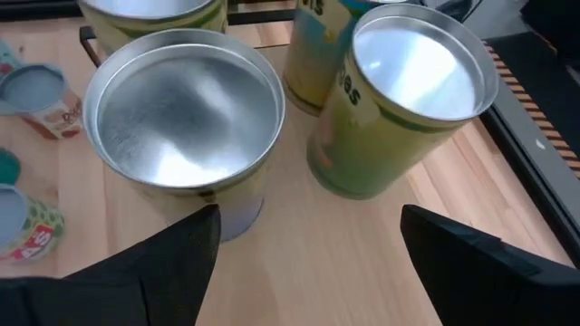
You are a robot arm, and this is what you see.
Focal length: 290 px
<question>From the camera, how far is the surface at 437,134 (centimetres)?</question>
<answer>12.7 centimetres</answer>
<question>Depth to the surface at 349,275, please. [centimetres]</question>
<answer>17.9 centimetres</answer>
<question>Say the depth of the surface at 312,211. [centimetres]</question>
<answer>19.3 centimetres</answer>
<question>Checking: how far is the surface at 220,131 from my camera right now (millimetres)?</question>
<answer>103 millimetres</answer>
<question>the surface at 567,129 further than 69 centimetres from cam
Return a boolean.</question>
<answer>True</answer>
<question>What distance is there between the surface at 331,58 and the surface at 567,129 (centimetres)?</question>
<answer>213.6 centimetres</answer>
